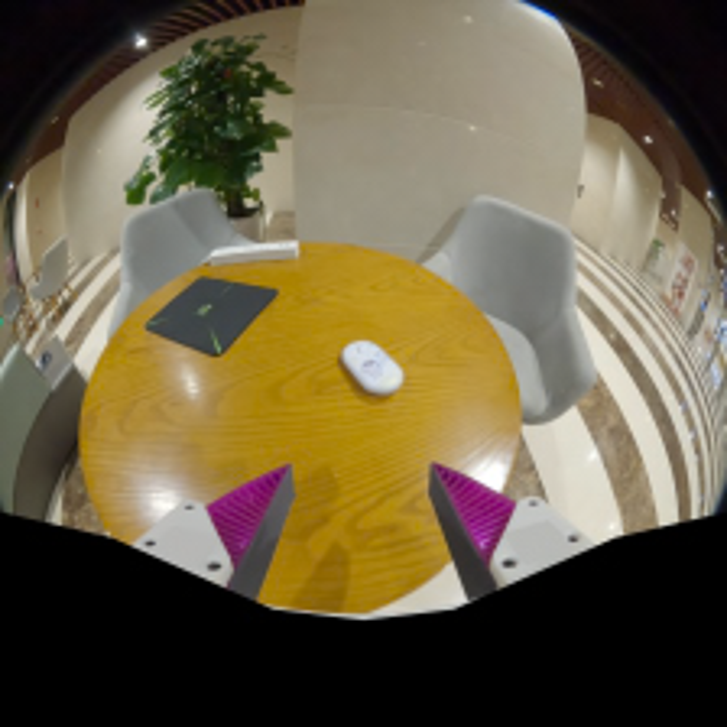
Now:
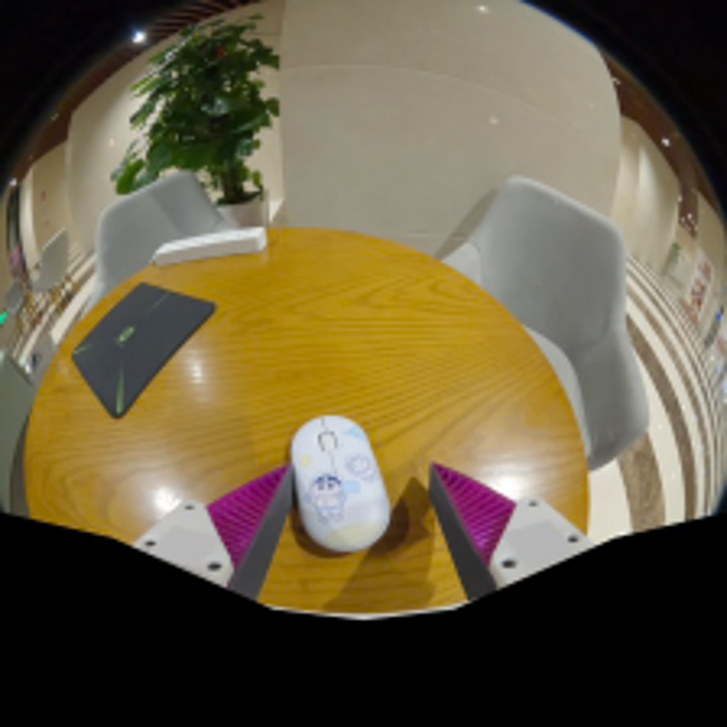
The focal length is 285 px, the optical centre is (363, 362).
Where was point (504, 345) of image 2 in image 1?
[456, 311]
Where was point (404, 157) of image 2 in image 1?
[390, 183]
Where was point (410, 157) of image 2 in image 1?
[395, 183]
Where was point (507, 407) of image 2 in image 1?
[457, 339]
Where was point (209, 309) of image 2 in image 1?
[272, 294]
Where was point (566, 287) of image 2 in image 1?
[522, 282]
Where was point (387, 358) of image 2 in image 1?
[389, 316]
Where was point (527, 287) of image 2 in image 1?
[490, 284]
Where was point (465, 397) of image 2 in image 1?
[432, 334]
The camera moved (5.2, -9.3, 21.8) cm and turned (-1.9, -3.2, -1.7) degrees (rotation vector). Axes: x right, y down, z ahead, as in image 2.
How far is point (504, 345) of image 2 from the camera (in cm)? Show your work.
Same point in image 1: (456, 311)
Lens distortion: too large to triangulate
Estimated depth ≈ 29.9 cm
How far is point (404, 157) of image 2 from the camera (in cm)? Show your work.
Same point in image 1: (390, 183)
Lens distortion: too large to triangulate
Estimated depth ≈ 70.3 cm
